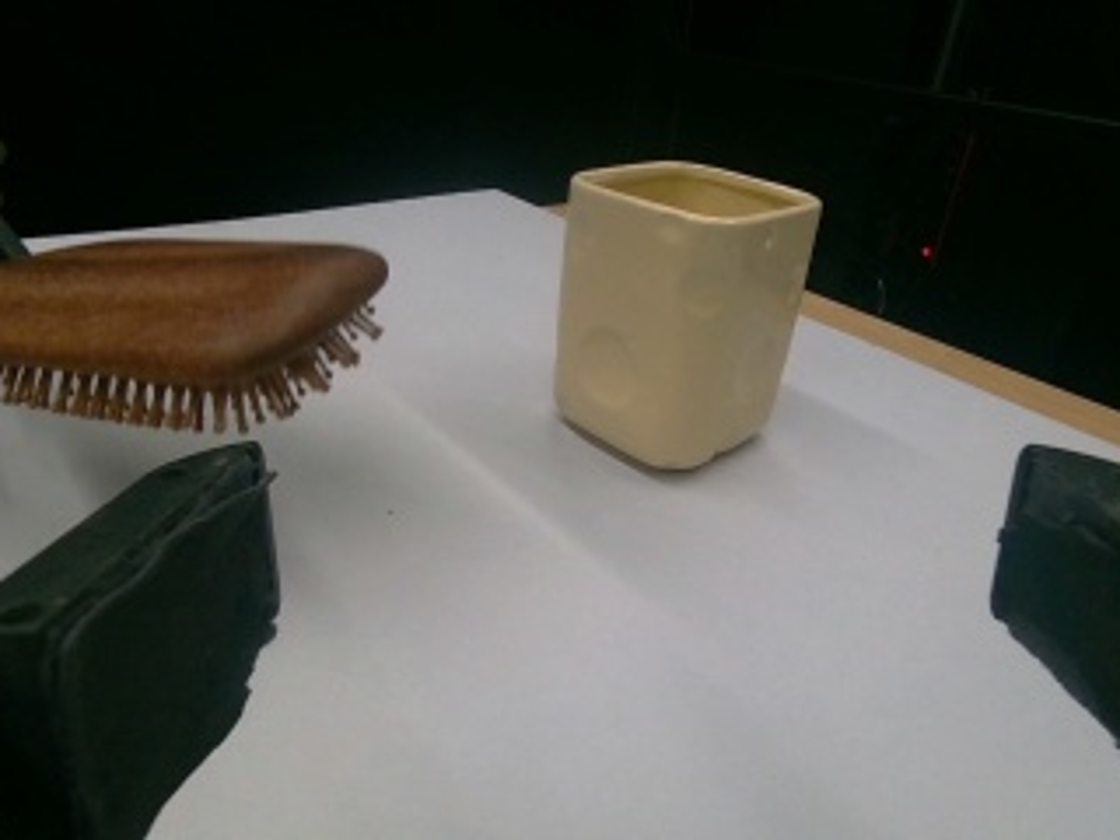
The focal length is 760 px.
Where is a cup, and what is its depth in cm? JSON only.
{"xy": [687, 253], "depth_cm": 26.5}
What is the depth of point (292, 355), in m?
0.211
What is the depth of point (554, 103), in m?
1.303
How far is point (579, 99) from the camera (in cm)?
133.9
